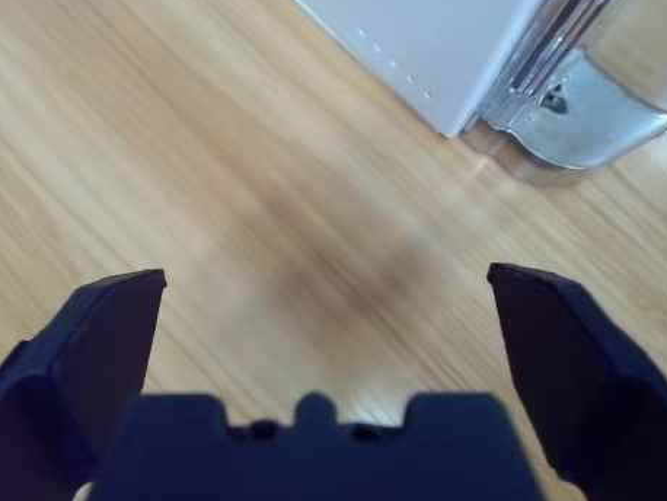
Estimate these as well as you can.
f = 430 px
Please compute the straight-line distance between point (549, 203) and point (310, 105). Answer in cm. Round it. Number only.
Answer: 14
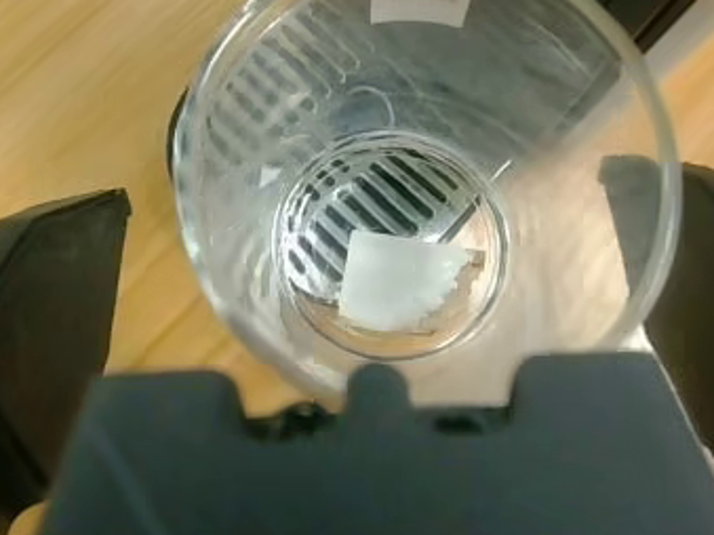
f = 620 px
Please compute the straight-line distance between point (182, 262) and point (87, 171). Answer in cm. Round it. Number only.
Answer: 4
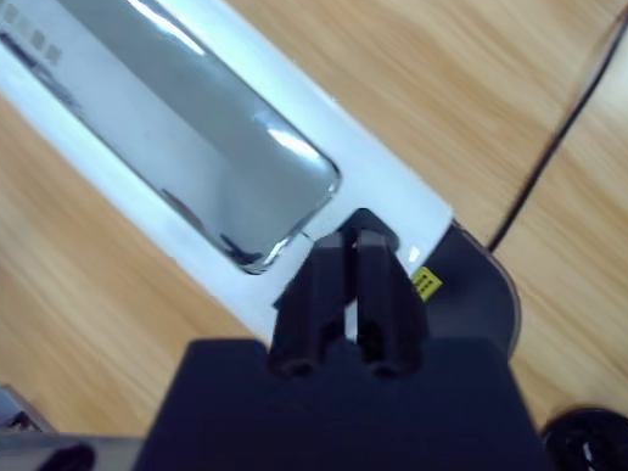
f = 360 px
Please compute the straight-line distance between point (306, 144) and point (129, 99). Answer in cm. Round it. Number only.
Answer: 6
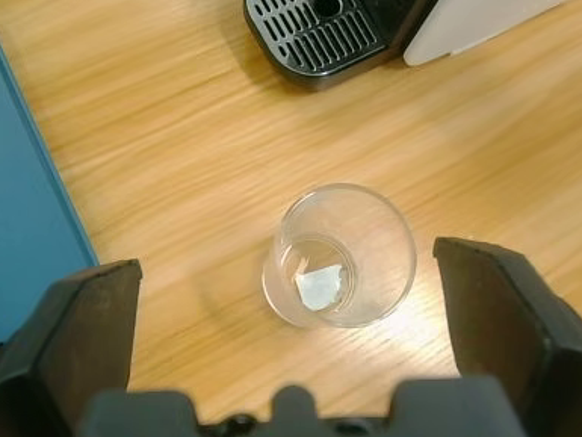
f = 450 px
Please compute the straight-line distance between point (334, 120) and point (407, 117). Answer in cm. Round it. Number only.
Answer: 5
